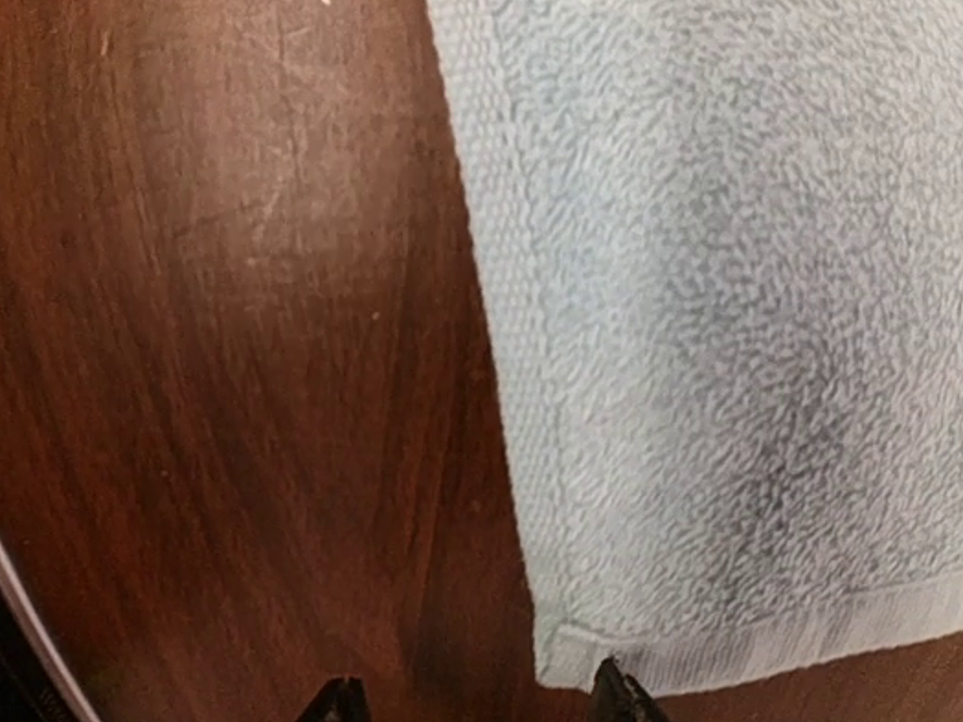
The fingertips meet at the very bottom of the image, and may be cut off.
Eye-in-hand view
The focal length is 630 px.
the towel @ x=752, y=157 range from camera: 7cm.
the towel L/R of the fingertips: Right.
